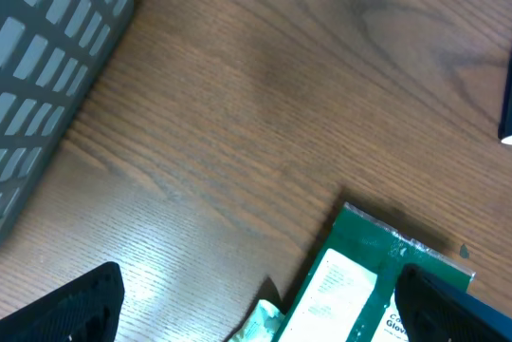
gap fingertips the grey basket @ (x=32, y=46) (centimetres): 17.5
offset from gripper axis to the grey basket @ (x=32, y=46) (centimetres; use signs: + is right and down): -12.2, -6.0
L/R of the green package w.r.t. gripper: right
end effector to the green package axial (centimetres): 12.0
